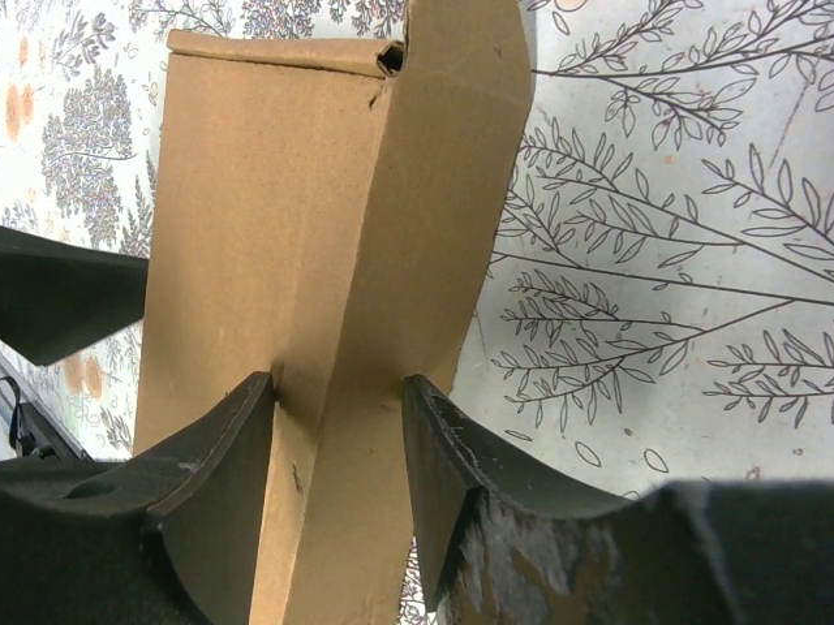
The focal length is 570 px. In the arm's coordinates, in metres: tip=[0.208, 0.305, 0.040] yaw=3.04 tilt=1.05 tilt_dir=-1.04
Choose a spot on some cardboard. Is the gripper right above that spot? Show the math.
Cardboard: at (338, 143)
Spot straight below the gripper: (338, 388)
Error right in the picture ≈ 0.017 m
Error up in the picture ≈ 0.059 m
Picture right, in the arm's axes = (cos(yaw), sin(yaw)) = (cos(3.04), sin(3.04)) = (-0.995, 0.101)
Picture up, in the arm's axes = (-sin(yaw), cos(yaw)) = (-0.101, -0.995)
Move = error right × picture right + error up × picture up = 0.017 × (-0.995, 0.101) + 0.059 × (-0.101, -0.995) = (-0.023, -0.057) m
New position = tip + move = (0.208, 0.305) + (-0.023, -0.057) = (0.185, 0.248) m
Distance to move = √((-0.023)² + (-0.057)²) = 0.061 m
Lined up (within 0.02 m)? 0.061 ≥ 0.02, so no
